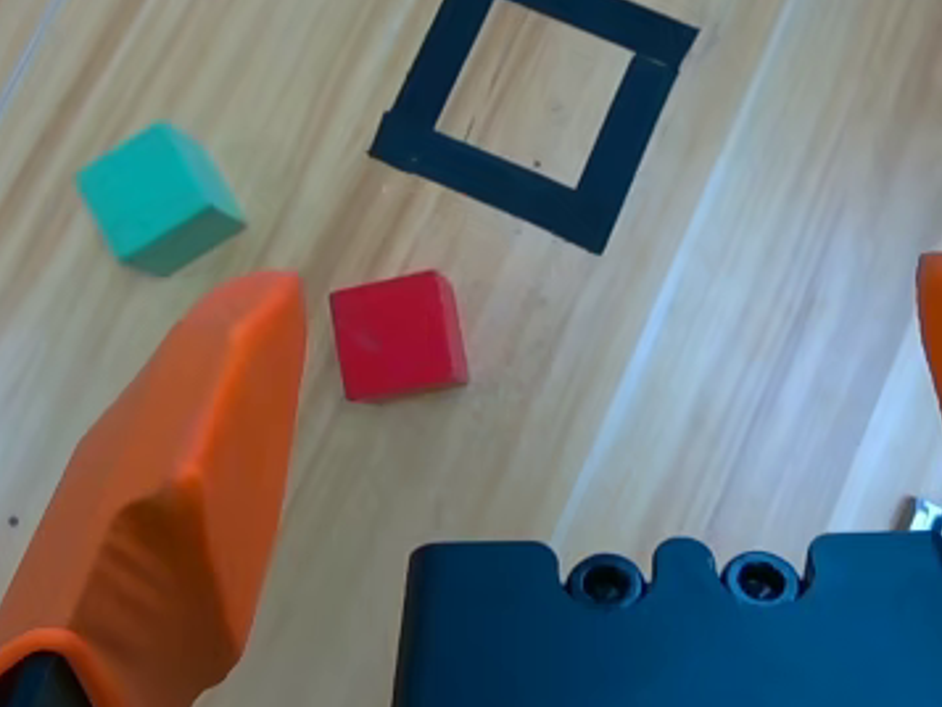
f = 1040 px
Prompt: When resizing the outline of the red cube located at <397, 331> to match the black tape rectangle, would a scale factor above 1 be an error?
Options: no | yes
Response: no

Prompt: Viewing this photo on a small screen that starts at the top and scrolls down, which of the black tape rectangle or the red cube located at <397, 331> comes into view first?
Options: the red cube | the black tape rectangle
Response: the black tape rectangle

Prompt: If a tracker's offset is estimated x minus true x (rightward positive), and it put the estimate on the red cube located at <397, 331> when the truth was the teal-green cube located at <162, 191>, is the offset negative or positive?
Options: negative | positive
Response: positive

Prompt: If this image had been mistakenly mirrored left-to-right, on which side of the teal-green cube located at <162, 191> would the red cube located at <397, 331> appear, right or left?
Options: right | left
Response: left

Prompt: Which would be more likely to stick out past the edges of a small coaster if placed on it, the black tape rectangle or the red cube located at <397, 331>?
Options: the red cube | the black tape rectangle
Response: the black tape rectangle

